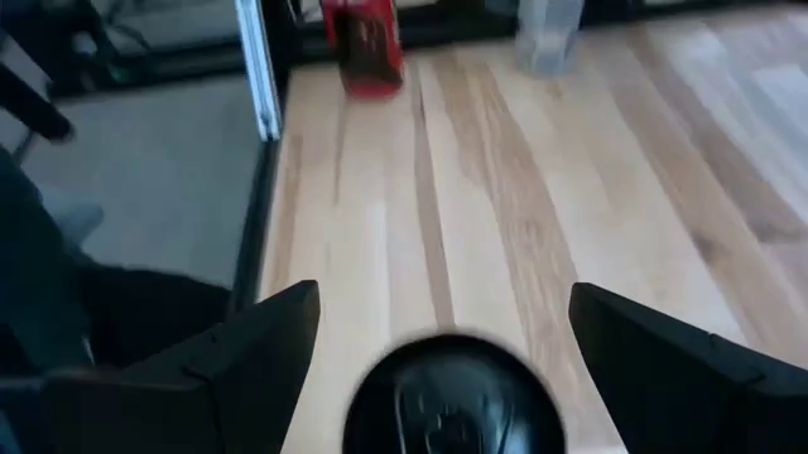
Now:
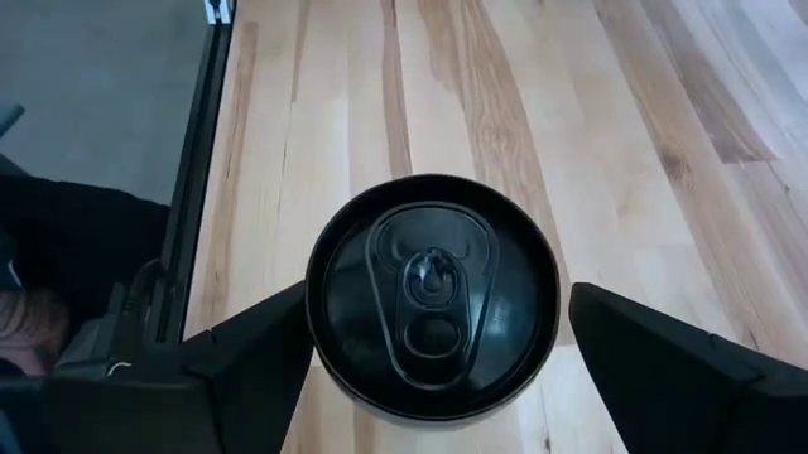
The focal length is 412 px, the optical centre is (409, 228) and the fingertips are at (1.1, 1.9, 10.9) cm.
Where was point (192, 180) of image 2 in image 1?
[249, 277]
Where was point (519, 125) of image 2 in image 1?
[547, 216]
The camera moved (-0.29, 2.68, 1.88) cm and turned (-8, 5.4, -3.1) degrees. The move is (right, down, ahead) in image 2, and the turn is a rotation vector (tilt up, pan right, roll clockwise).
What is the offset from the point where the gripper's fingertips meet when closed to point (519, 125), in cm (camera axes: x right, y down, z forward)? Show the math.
Match in image 1: (547, 216)
Lens distortion: small
Corrected for the turn = (547, 216) rotated by (8, -5.4, 3.1) degrees = (508, 165)
Shift in y = 165 − 125 = 40 px
Pixels from centre = 165 − 228 = -63 px
Depth = (focal length × move down − pixels from centre × move ahead) ÷ shift = (412 × 2.68 − (-63) × 1.88) ÷ 40 = (1104.16 − (-118.44)) ÷ 40 = 1222.6 ÷ 40 = 30.6 cm
Right of the camera = (x − centre x) × depth ÷ focal length = (519 − 409) × 30.6 ÷ 412 = 8.2 cm
Down from the camera = (y − centre y) × depth ÷ focal length = (125 − 228) × 30.6 ÷ 412 = -7.7 cm
From the fingertips = (right, down, depth) − fingertips = (8.2, -7.7, 30.6) − (1.1, 1.9, 10.9) = (7.1, -9.6, 19.7) cm
Would the fingertips close on that exact spot? no
